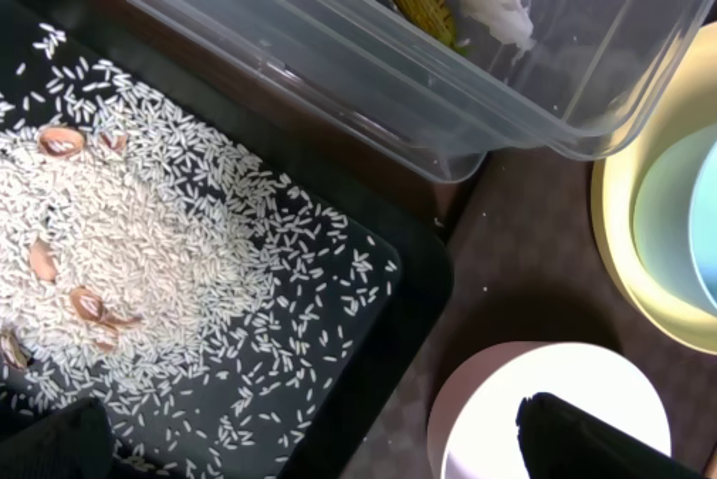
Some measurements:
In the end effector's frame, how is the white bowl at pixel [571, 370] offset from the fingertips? Right: 13.7cm, down: 8.7cm, forward: 12.0cm.
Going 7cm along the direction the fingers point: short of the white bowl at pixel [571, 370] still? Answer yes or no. Yes.
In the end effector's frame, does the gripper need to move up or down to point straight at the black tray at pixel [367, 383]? Down.
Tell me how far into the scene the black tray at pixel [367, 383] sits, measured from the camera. 23.5cm.
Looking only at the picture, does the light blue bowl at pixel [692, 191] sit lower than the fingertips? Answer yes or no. No.
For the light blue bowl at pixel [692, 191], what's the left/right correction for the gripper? Right: 18.5cm.
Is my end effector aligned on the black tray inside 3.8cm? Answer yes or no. No.
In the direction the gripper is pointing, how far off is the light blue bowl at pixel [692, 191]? 14.2cm.
